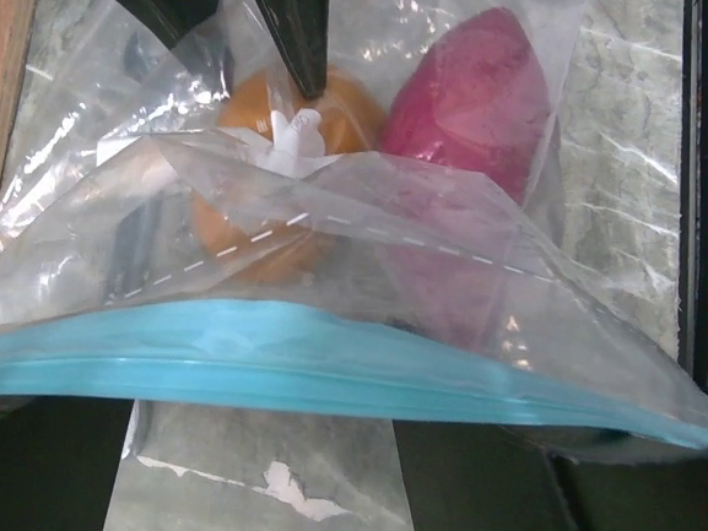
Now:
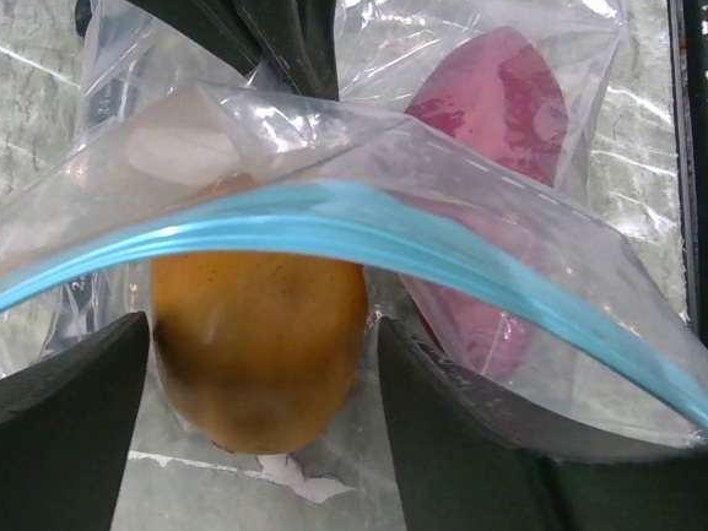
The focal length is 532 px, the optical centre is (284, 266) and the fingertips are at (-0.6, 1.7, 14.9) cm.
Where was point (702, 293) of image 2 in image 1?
[697, 350]
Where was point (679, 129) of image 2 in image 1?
[689, 185]
